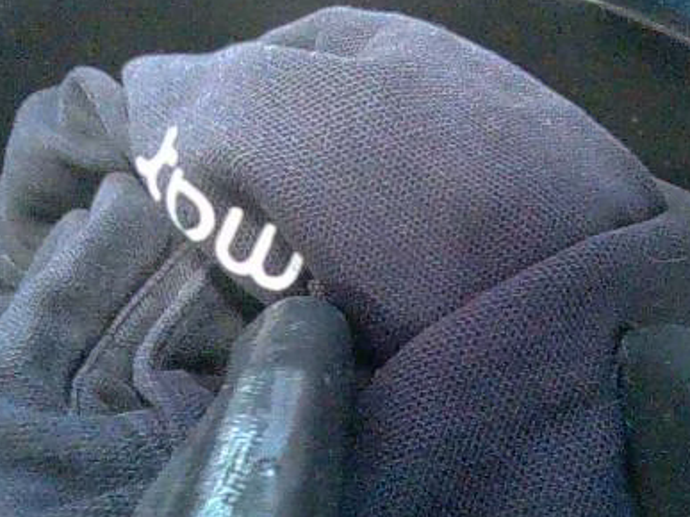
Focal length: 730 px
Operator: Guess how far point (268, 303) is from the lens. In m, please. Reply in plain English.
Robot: The range from the camera to point (268, 303) is 0.108 m.
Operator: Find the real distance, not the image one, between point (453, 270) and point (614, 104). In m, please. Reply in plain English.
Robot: As the crow flies, point (453, 270) to point (614, 104) is 0.099 m.
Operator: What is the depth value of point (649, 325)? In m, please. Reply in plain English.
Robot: The estimated depth of point (649, 325) from the camera is 0.100 m.
